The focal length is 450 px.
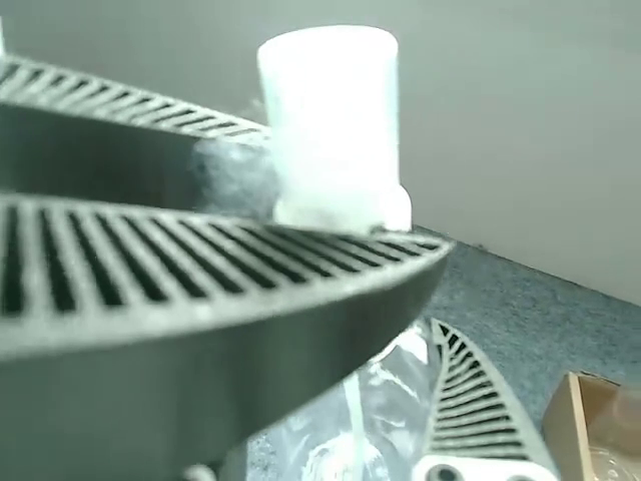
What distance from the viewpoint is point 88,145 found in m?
0.08

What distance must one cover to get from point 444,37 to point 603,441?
33.1 cm

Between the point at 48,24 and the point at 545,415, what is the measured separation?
68.5 cm

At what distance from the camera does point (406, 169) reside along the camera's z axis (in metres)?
0.47

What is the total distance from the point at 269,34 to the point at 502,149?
0.26m

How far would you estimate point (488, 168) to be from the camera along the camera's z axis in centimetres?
43.3

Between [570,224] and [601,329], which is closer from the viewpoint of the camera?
[601,329]

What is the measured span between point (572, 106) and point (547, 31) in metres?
0.07

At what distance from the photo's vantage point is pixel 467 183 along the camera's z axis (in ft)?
1.47

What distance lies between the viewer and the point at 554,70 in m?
0.38

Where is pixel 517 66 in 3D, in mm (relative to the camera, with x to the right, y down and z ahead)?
(158, -149, 387)

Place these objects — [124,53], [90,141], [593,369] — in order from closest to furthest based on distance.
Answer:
1. [90,141]
2. [593,369]
3. [124,53]

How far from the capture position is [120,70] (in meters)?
0.56

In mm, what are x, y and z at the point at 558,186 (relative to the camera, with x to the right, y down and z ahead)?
(207, -50, 415)

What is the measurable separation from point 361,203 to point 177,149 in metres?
0.04

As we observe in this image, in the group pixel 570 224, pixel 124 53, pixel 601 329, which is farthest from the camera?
pixel 124 53

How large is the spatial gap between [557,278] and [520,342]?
12.9 centimetres

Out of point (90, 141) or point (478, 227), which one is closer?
point (90, 141)

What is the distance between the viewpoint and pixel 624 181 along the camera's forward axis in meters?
0.39

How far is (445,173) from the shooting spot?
45.1cm

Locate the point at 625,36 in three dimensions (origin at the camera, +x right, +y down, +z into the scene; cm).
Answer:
(22.8, -15.9, 34.9)

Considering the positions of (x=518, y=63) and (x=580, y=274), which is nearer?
(x=518, y=63)

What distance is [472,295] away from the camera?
392 millimetres
